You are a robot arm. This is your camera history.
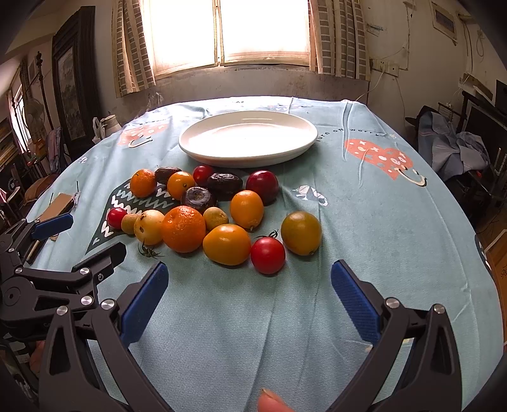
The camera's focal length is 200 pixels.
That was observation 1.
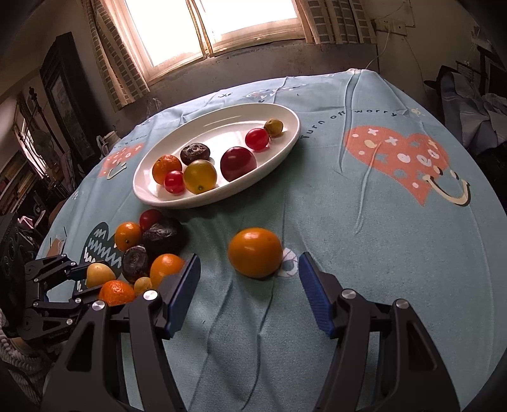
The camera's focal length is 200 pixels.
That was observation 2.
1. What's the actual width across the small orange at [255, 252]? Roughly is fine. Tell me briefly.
It's about 39 mm across.
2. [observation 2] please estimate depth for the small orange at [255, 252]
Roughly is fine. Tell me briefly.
Its depth is about 125 mm.
